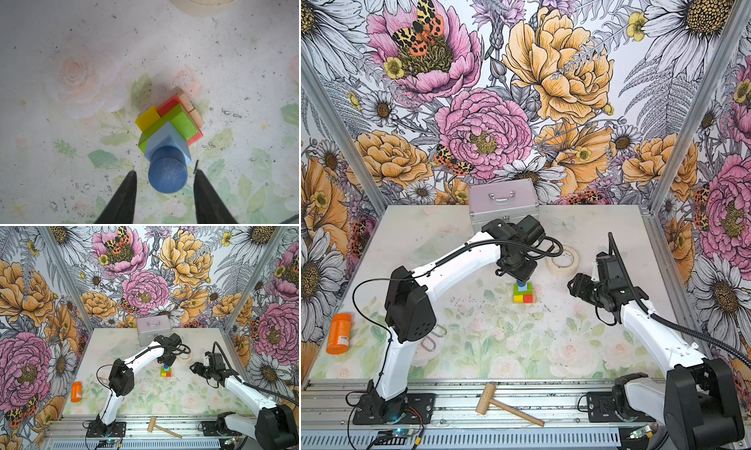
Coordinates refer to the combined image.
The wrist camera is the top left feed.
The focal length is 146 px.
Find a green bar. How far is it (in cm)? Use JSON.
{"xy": [182, 121], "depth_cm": 15.0}
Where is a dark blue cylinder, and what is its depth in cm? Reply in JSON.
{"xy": [168, 175], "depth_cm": 11.0}
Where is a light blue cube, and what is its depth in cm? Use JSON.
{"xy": [166, 138], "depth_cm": 12.1}
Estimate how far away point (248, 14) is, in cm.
18.3
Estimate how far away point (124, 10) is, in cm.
18.2
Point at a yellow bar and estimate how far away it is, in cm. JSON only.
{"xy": [146, 118], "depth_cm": 18.0}
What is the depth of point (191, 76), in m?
0.20
